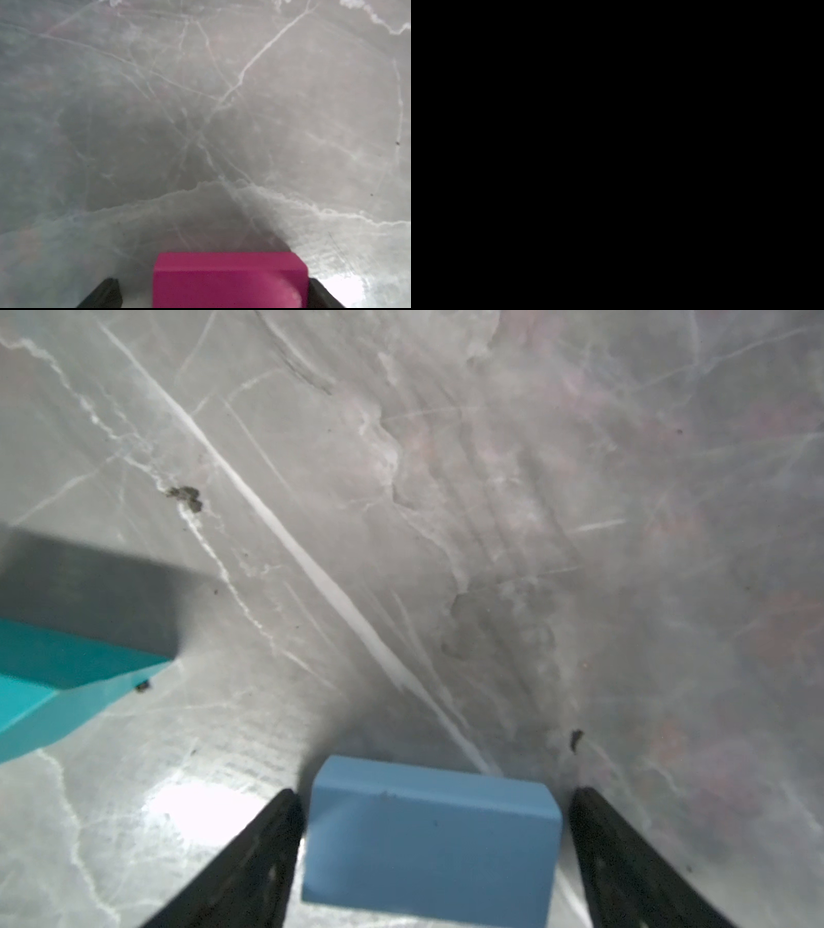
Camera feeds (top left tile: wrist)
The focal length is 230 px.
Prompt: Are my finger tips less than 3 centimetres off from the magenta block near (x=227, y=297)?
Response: Yes

